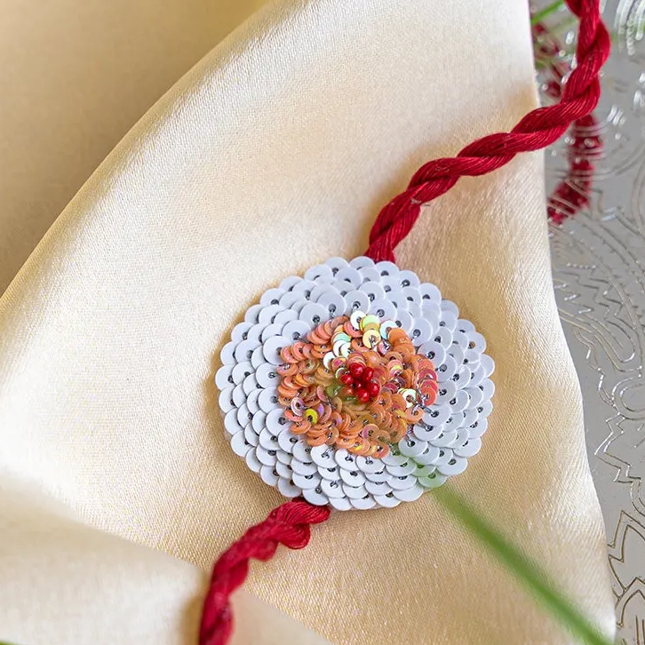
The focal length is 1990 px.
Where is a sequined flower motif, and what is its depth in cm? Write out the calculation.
Pixel: (354, 386)
Edge pixels: (216, 378), (491, 394)
Size in pixels = √((491 - 216)² + (394 - 378)²) = 275 px
Real size ≈ 4.5 cm
Depth = focal length × real size / size in pixels = 1990 × 4.5 / 275 = 32.6 cm
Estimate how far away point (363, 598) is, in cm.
32.6
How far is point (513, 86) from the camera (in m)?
0.342
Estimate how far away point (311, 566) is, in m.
0.328
